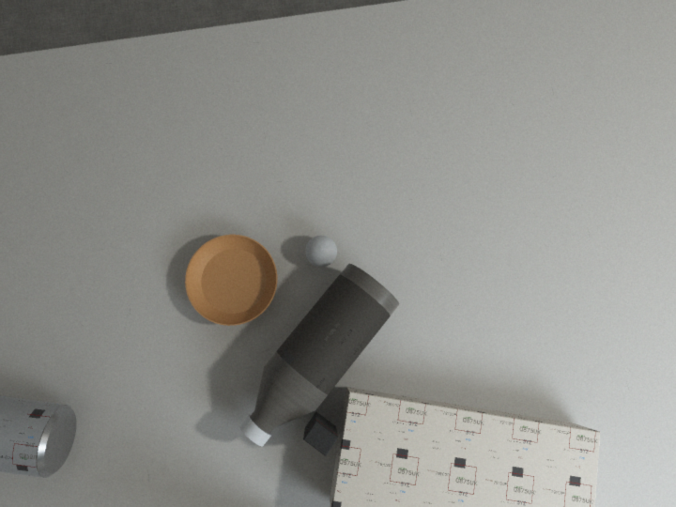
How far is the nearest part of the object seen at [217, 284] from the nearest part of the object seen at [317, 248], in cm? 3.4
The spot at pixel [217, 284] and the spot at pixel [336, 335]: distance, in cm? 15.0
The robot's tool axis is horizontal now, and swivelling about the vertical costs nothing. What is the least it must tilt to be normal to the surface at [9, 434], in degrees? 76
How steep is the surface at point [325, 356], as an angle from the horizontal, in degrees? 12
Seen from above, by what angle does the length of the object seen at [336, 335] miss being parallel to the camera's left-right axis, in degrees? 51
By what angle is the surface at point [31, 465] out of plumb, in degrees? 59
